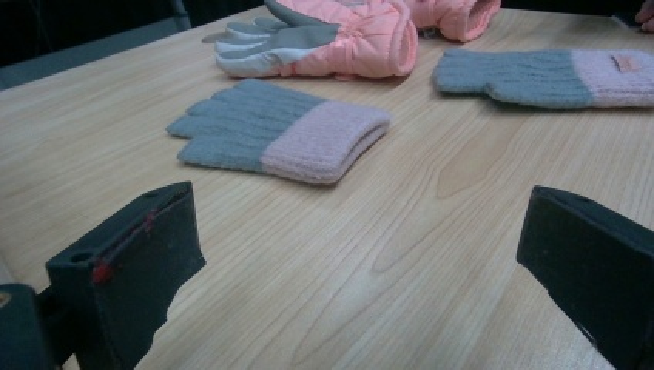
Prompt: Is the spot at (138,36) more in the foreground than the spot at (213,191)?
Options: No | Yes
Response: No

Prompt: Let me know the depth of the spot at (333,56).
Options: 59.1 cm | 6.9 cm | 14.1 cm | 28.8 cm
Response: 28.8 cm

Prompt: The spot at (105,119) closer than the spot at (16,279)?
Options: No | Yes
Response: No

